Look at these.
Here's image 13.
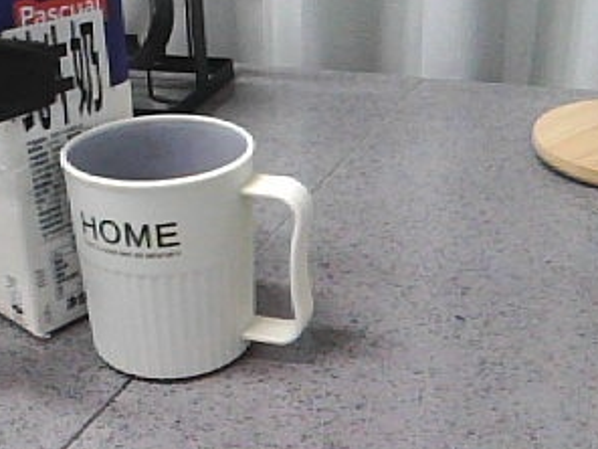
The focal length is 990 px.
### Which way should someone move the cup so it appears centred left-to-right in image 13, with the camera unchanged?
right

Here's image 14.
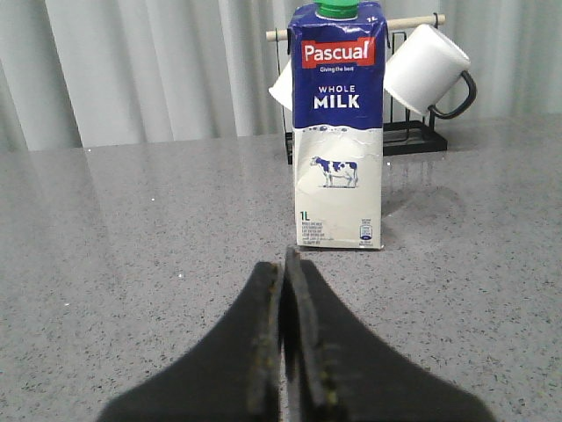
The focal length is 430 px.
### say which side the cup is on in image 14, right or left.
right

